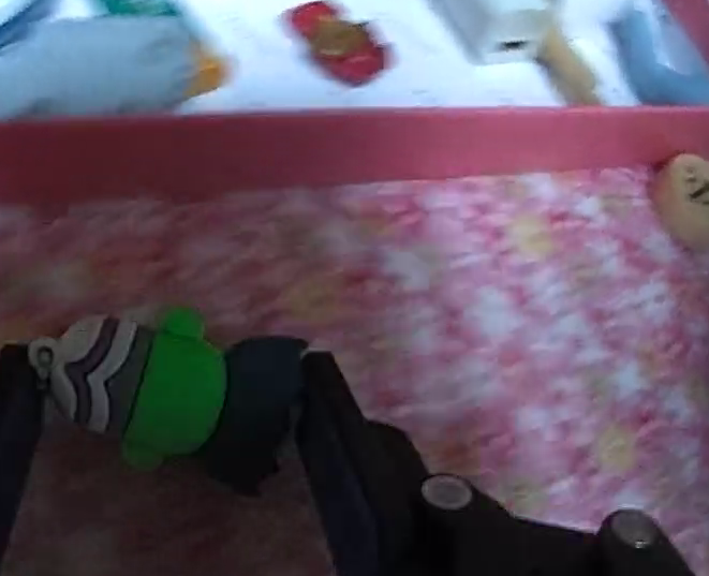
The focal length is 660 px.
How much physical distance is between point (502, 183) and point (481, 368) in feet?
0.18

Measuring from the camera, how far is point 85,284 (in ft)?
0.45

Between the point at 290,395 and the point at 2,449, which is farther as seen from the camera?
the point at 290,395

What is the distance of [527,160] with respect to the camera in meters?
0.18

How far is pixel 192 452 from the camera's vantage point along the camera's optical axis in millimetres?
112

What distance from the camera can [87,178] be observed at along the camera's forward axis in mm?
137

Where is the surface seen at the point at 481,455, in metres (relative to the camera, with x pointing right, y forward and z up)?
(0.030, 0.144, -0.037)

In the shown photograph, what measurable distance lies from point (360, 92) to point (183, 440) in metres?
0.12

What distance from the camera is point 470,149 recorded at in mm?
162

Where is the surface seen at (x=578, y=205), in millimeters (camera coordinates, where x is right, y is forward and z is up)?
(67, 186, 22)

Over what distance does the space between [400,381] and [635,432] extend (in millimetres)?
66

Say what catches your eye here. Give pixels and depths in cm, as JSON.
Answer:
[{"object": "small red toy car", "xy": [337, 43], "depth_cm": 17.5}]

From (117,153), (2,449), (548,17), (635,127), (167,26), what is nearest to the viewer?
(2,449)

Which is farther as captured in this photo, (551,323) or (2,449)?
(551,323)

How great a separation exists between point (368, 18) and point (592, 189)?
89 millimetres

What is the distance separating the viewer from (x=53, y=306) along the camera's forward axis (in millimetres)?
133

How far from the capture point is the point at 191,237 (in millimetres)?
149

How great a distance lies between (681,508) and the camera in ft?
0.49
